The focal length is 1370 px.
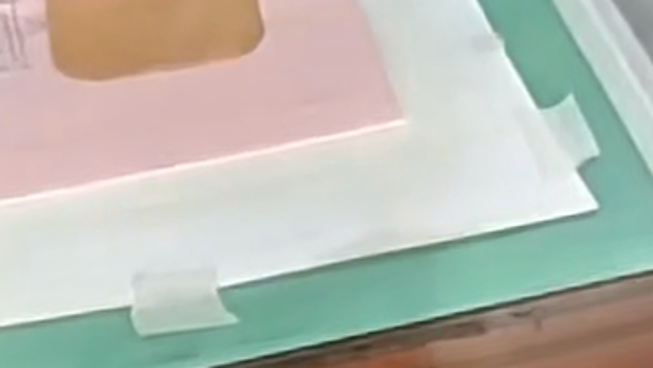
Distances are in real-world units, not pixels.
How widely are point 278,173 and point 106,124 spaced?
6.9cm

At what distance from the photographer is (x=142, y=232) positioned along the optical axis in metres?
0.465

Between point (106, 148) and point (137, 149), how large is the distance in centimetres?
1.1

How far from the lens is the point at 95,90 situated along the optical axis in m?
0.517

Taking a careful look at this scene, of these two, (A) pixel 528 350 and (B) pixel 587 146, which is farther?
(B) pixel 587 146

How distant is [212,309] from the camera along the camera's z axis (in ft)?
1.441

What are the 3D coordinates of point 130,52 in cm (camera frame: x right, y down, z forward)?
(-7.5, -5.1, 53.2)

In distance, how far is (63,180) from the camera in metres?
0.485

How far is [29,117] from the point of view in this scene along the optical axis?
0.507m

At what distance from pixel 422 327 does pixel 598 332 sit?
0.055m

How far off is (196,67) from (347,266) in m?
0.117

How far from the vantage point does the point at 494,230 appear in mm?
457

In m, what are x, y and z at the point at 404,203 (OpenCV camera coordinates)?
(0.026, 0.007, 0.463)

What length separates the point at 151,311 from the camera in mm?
440

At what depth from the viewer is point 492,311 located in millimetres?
437

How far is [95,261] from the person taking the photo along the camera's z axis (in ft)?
1.502

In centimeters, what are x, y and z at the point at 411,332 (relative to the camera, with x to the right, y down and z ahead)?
(2.7, 4.7, 43.2)

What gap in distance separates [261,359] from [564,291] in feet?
0.326

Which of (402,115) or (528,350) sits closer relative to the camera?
(528,350)

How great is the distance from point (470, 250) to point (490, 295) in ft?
0.062
